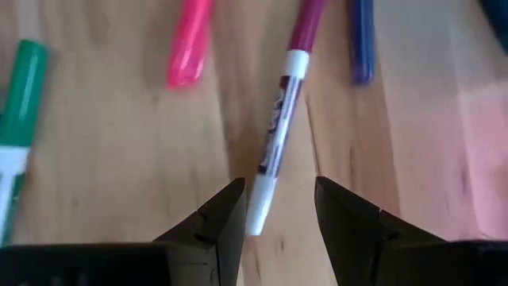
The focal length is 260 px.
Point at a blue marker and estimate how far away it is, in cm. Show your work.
Pixel: (363, 40)
Endpoints: (350, 43), (373, 42)
Apparent span = sqrt((373 - 350)^2 + (43 - 42)^2) = 23 px
True span: about 1.1 cm
Depth = focal length * true span / apparent span = 260 * 1.1 / 23 = 12.4 cm
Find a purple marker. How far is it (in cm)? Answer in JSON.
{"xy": [279, 104], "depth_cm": 12.5}
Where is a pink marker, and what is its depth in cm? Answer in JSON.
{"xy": [191, 43], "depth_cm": 11.9}
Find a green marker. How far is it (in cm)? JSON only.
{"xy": [20, 95], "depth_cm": 11.0}
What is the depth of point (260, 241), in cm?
12.9
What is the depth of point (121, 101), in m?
0.12
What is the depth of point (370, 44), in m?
0.13
